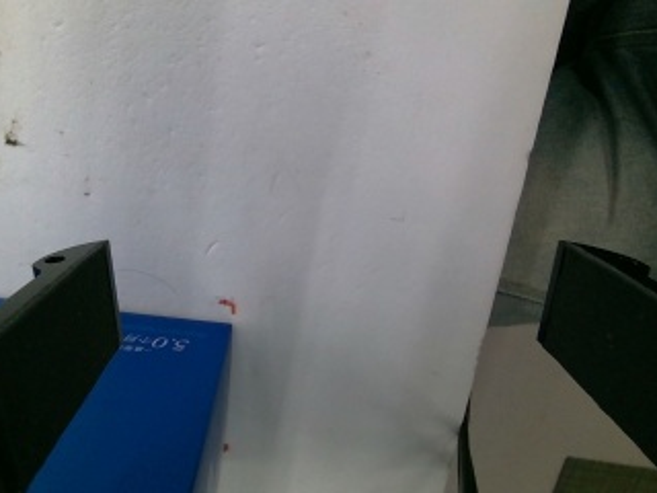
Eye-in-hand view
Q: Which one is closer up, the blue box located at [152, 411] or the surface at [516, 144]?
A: the blue box located at [152, 411]
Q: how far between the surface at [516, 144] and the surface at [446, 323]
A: ~0.101 meters
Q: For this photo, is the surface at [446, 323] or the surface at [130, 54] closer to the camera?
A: the surface at [130, 54]
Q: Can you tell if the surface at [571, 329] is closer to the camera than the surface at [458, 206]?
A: yes
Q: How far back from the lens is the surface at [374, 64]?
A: ~0.213 meters
